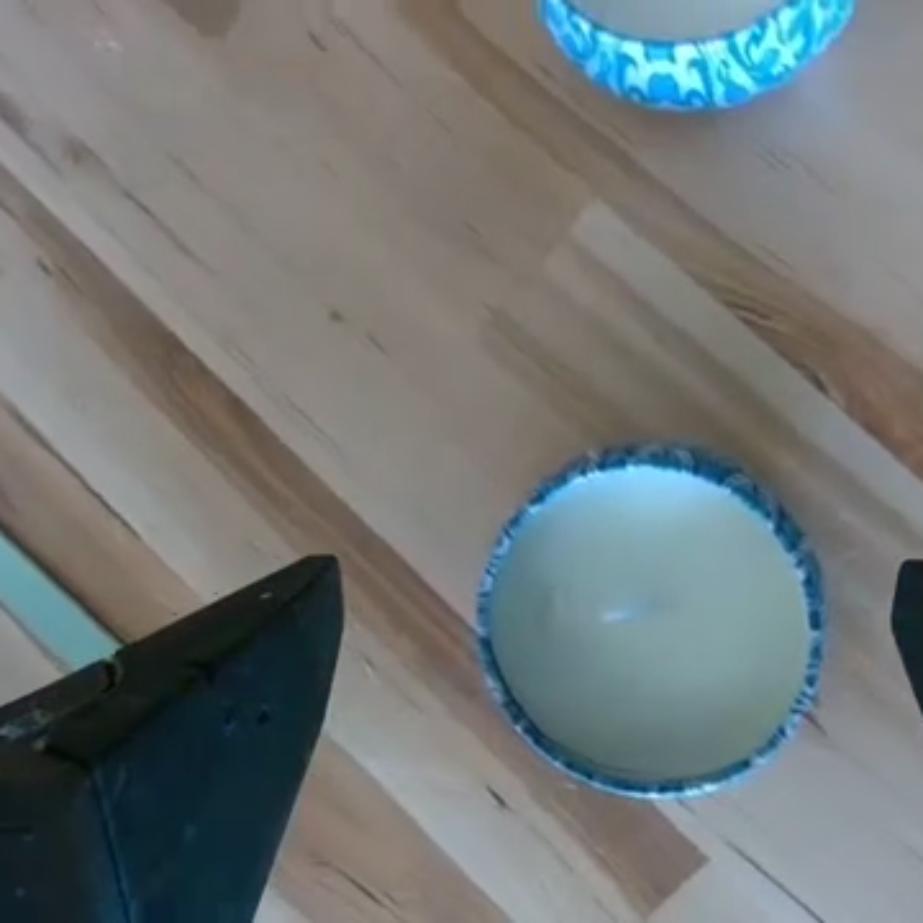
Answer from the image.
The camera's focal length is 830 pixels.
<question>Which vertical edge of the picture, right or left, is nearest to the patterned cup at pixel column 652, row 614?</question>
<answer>right</answer>
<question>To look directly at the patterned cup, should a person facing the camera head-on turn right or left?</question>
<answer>left</answer>
